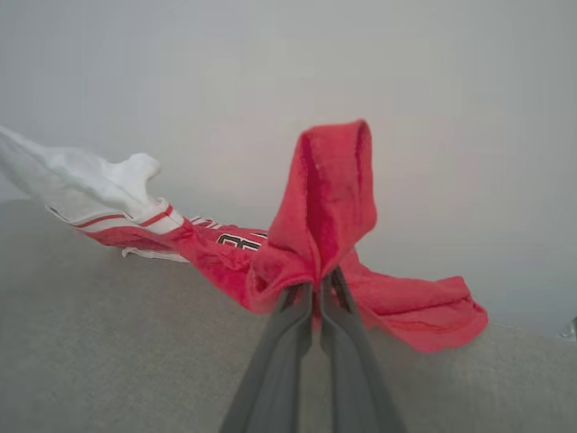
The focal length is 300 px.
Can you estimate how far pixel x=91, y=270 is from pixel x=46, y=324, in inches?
My estimate is 2.5 in.
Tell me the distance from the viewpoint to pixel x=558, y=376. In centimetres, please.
19.9 cm.
